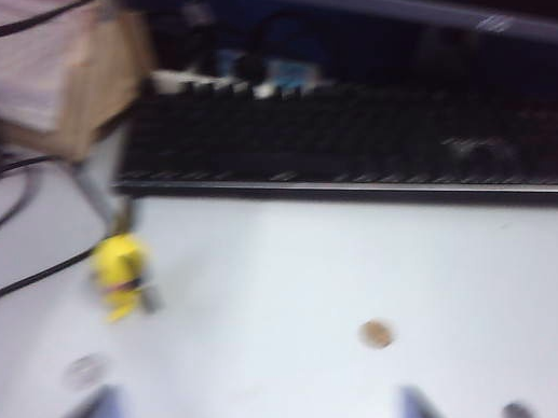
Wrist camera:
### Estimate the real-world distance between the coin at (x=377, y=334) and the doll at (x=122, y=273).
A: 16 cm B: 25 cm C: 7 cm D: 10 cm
A: 16 cm

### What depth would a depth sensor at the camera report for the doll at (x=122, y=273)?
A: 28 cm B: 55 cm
A: 28 cm

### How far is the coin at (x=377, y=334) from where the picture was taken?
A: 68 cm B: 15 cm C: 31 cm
C: 31 cm

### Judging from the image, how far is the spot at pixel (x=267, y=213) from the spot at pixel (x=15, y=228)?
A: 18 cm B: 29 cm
A: 18 cm

